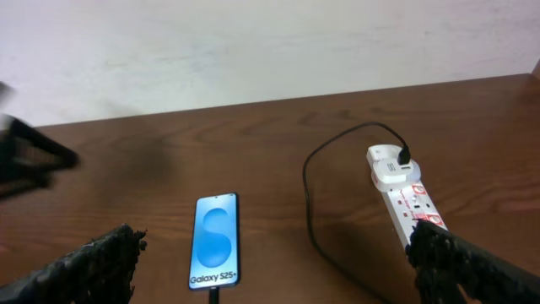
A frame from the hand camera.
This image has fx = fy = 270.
1. Give me the direct distance from the phone @ (214, 269) to the white adapter @ (394, 176).
(A) 0.162 metres
(B) 0.305 metres
B
2. How much is the width of the phone @ (214, 269)?
(A) 0.036 metres
(B) 0.076 metres
(C) 0.008 metres
(D) 0.017 metres
B
3. How far back from the lens is the phone @ (214, 269)?
(A) 0.819 metres
(B) 1.662 metres
(C) 0.404 metres
(D) 0.199 metres
C
4. Need depth of the white adapter @ (394, 176) from the camera.
(A) 0.282 metres
(B) 0.419 metres
B
5. How long is the phone @ (214, 269) at its longest point?
(A) 0.265 metres
(B) 0.152 metres
(C) 0.461 metres
(D) 0.088 metres
B
